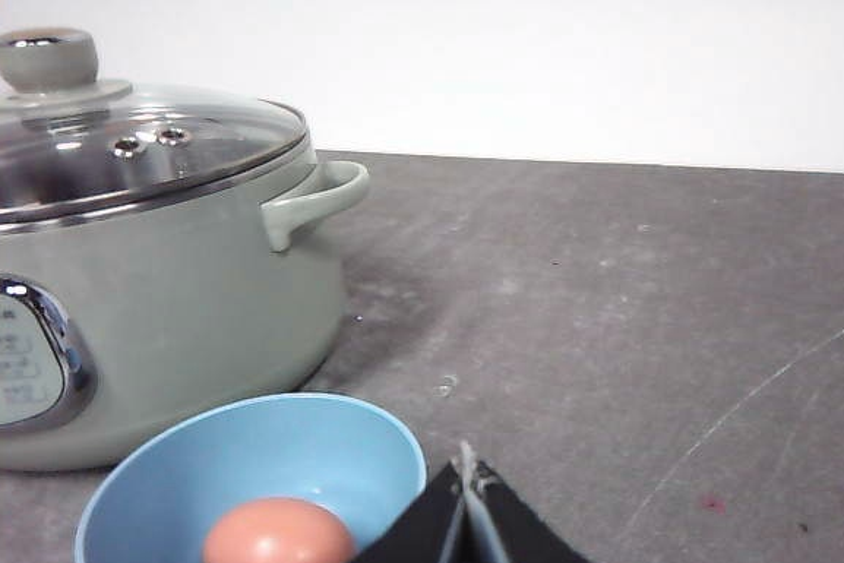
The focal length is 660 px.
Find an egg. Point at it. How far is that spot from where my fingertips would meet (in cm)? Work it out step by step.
Where the fingertips would meet: pixel (467, 476), depth ≈ 13.4 cm
Egg: pixel (272, 547), depth ≈ 23.8 cm
Forward = object depth - fingertip depth = 23.8 - 13.4 = 10.4 cm
Right of the fingertips ≈ -7.0 cm
Down from the fingertips ≈ 4.6 cm
Total distance = √(forward² + right² + down²) = √(10.4² + (-7.0)² + 4.6²) = 13.4 cm
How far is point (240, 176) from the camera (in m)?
0.305
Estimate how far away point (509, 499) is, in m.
0.110
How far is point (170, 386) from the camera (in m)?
0.306
